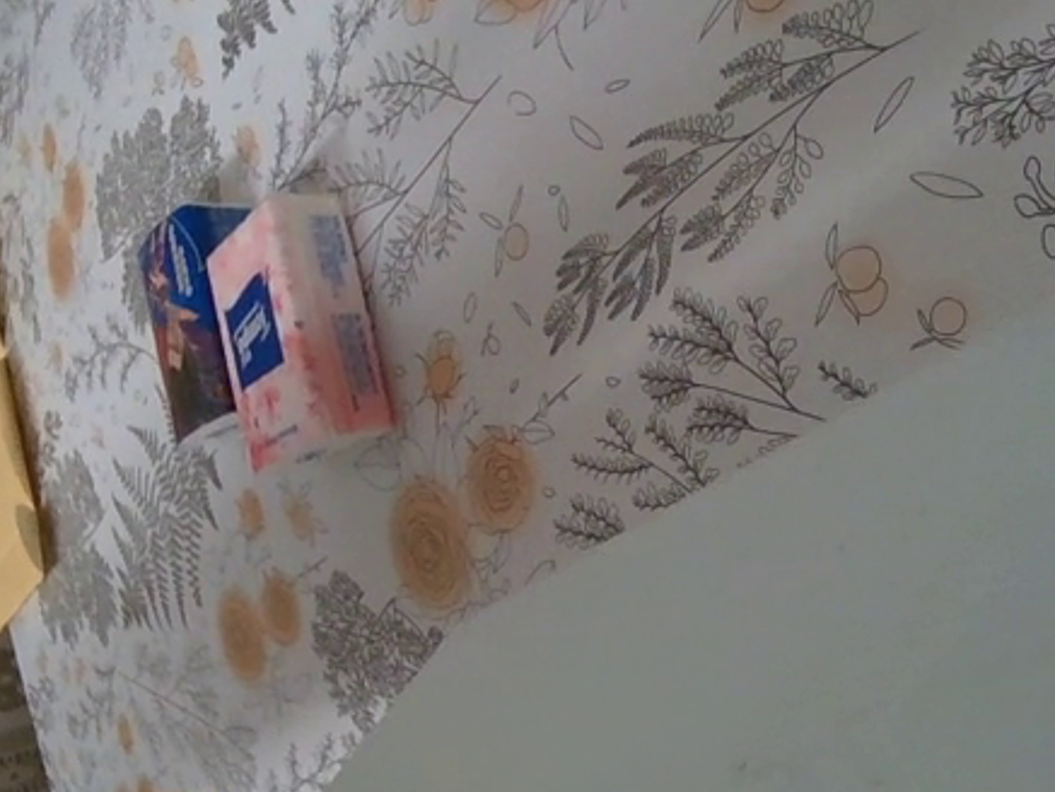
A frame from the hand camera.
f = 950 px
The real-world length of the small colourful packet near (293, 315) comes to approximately 7.4 centimeters.
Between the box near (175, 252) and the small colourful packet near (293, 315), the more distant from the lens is the box.
